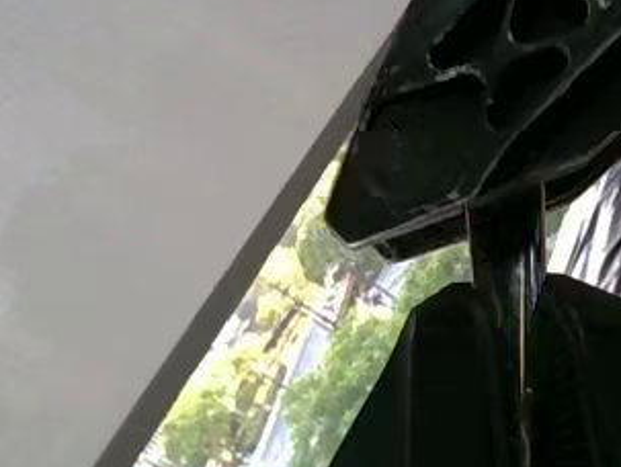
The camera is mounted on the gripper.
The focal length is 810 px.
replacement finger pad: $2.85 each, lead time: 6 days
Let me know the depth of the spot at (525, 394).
0.08 metres.
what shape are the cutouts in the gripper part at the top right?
Rounded, irregular openings
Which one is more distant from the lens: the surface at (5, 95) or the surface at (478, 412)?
The surface at (5, 95).
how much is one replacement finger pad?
One replacement finger pad costs $2.85.
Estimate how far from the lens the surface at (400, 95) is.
0.09 metres.
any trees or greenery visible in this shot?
Yes, there's blurry green foliage in the background.
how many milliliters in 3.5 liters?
There are 3500 milliliters in 3.5 liters.
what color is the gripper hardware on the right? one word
Black
